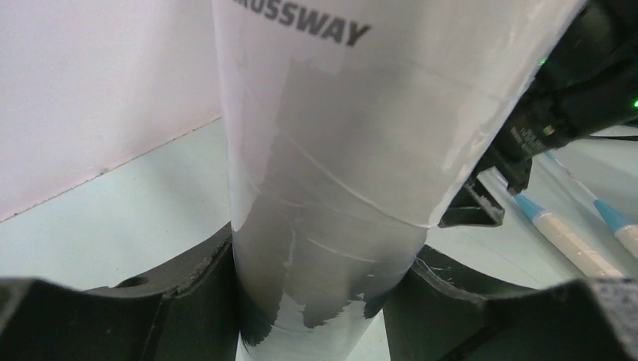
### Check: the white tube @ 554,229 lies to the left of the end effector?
No

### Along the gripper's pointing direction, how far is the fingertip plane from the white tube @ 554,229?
The white tube @ 554,229 is 11.9 cm ahead.

